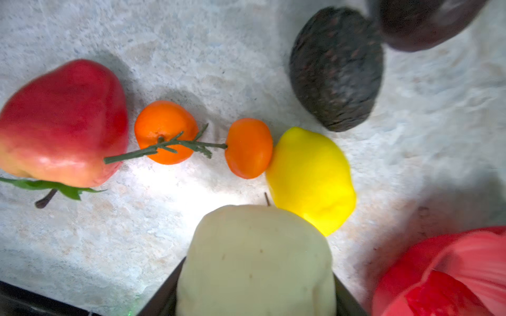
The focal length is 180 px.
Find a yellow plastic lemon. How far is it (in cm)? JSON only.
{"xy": [308, 176], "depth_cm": 11.4}
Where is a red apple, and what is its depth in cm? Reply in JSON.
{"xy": [64, 119], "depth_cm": 9.6}
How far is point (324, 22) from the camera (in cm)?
10.0
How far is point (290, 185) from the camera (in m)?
0.12
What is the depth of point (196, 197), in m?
0.16
